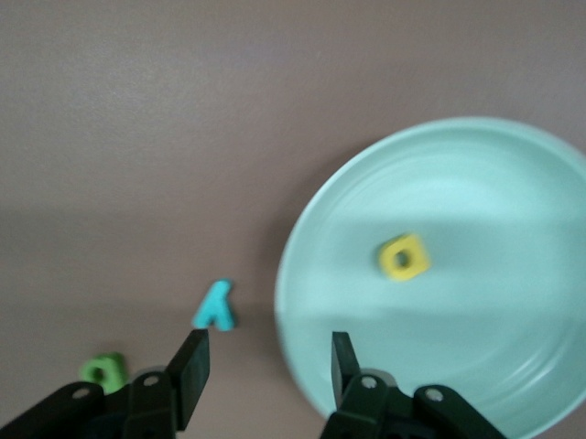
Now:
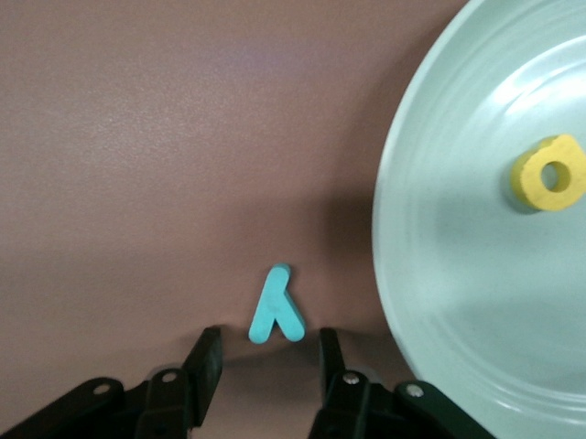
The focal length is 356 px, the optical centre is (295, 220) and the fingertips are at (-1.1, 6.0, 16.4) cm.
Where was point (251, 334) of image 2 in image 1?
[194, 322]
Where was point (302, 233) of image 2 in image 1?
[242, 261]
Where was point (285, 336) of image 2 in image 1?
[217, 327]
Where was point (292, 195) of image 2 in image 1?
[240, 229]
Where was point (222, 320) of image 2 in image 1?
[174, 308]
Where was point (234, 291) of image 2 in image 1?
[188, 291]
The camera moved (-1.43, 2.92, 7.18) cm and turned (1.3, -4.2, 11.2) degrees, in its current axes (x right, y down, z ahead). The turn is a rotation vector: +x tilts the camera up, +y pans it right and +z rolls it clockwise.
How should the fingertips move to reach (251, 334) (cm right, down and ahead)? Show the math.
Same point in image 1: (194, 322)
Lens distortion: small
Corrected for the turn = (194, 322) rotated by (-1.3, 4.2, -11.2) degrees = (243, 344)
Shift in y = 344 − 334 = 10 px
Pixels from centre = 344 − 220 = 124 px
Depth = (focal length × move down − pixels from centre × move ahead) / shift = (356 × 2.92 − 124 × 7.18) / 10 = (1039.52 − 890.32) / 10 = 149.2 / 10 = 14.9 cm
Right of the camera = (x − centre x) × depth / focal length = (251 − 295) × 14.9 / 356 = -1.8 cm
Down from the camera = (y − centre y) × depth / focal length = (334 − 220) × 14.9 / 356 = 4.8 cm
From the fingertips = (right, down, depth) − fingertips = (-1.8, 4.8, 14.9) − (-1.1, 6.0, 16.4) = (-0.7, -1.2, -1.5) cm
Between the fingers? maybe
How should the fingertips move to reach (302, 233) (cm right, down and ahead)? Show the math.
Same point in image 1: (242, 261)
Lens distortion: small
Corrected for the turn = (242, 261) rotated by (-1.3, 4.2, -11.2) degrees = (278, 276)
Shift in y = 276 − 233 = 43 px
Pixels from centre = 276 − 220 = 56 px
Depth = (focal length × move down − pixels from centre × move ahead) / shift = (356 × 2.92 − 56 × 7.18) / 43 = (1039.52 − 402.08) / 43 = 637.44 / 43 = 14.8 cm
Right of the camera = (x − centre x) × depth / focal length = (302 − 295) × 14.8 / 356 = 0.3 cm
Down from the camera = (y − centre y) × depth / focal length = (233 − 220) × 14.8 / 356 = 0.5 cm
From the fingertips = (right, down, depth) − fingertips = (0.3, 0.5, 14.8) − (-1.1, 6.0, 16.4) = (1.4, -5.5, -1.6) cm
Between the fingers? no
